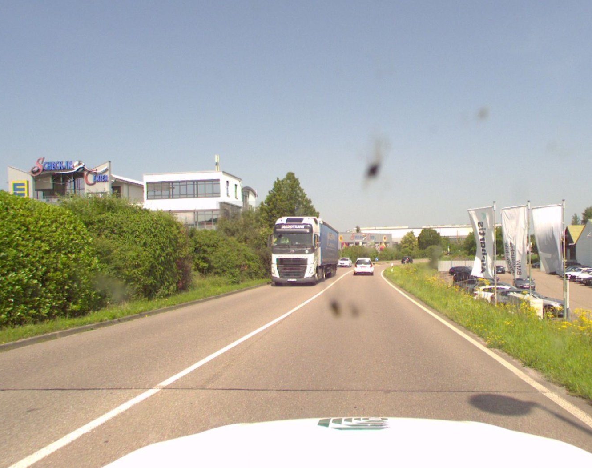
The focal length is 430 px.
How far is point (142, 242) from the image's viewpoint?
48.9 ft

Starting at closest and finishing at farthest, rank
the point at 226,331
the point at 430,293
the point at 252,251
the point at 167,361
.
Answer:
the point at 167,361 < the point at 226,331 < the point at 430,293 < the point at 252,251

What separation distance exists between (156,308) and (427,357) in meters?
9.51

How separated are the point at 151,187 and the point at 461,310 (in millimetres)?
60377

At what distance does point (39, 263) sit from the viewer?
10.3 meters

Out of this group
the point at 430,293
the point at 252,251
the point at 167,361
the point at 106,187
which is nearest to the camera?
the point at 167,361

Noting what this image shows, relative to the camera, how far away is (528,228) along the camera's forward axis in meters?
19.8

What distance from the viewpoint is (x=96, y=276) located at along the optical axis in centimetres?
1230

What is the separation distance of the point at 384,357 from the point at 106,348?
5.03 metres

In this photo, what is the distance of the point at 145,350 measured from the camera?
780 cm

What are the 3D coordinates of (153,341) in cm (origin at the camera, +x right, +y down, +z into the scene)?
(-269, 207, 866)

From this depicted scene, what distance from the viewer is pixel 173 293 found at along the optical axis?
1657cm

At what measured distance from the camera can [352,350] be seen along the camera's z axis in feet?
22.9

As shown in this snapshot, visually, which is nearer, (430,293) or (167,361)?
(167,361)

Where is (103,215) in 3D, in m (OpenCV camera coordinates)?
(-6.31, -0.60, 15.41)

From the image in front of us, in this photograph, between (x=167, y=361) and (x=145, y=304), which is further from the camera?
(x=145, y=304)

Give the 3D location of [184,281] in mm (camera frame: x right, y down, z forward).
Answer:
(-4311, 1894, 17809)

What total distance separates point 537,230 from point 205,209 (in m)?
49.4

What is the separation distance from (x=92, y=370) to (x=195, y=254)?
17.7 m

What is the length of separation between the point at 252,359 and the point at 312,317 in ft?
15.0

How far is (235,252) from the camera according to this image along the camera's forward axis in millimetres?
24335

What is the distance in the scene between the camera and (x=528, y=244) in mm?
19798

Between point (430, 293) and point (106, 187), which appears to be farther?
point (106, 187)
